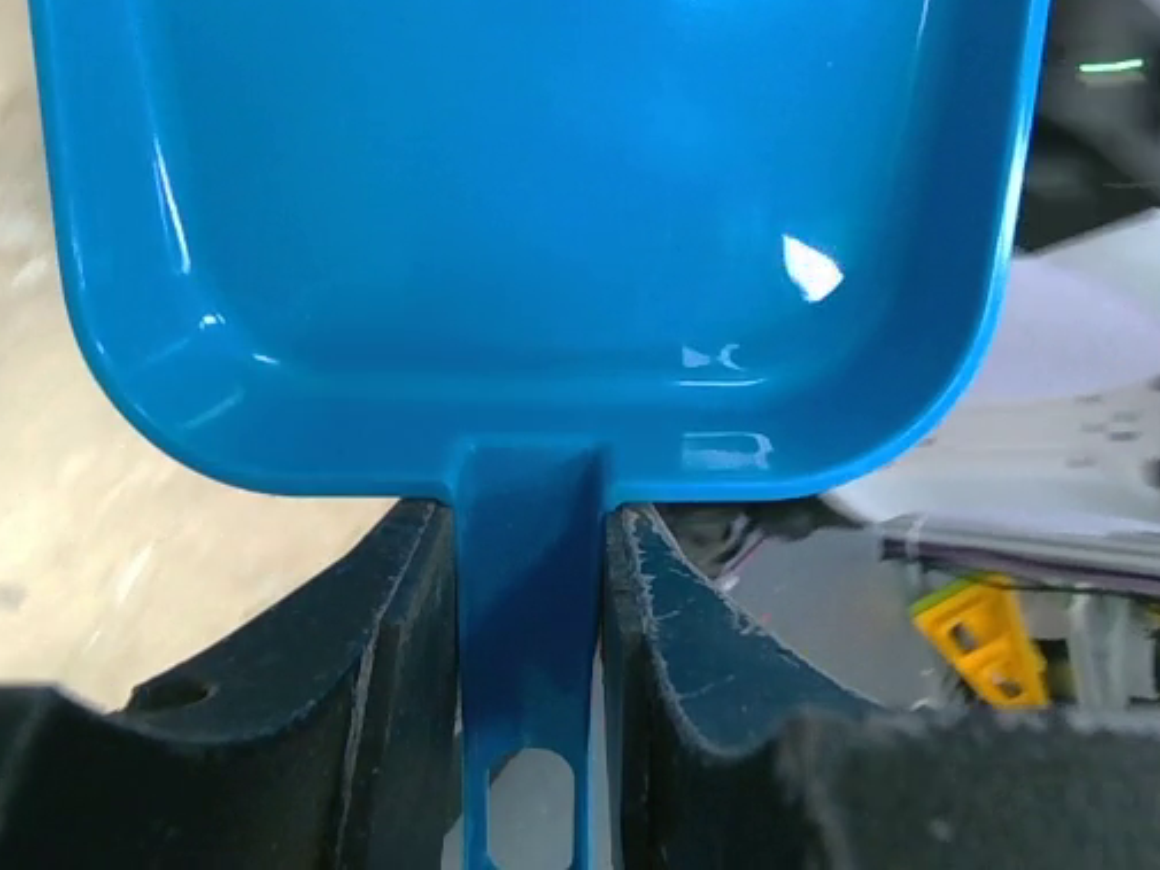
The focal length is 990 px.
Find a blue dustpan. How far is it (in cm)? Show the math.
Location: (538, 113)
Edge pixels: (72, 316), (993, 316)
Size in pixels = 993 - 72 = 921 px
Real size ≈ 11.3 cm
Depth = focal length * real size / size in pixels = 990 * 11.3 / 921 = 12.1 cm
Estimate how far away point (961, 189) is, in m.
0.127
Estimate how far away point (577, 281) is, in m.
0.139
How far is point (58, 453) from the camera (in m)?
0.403
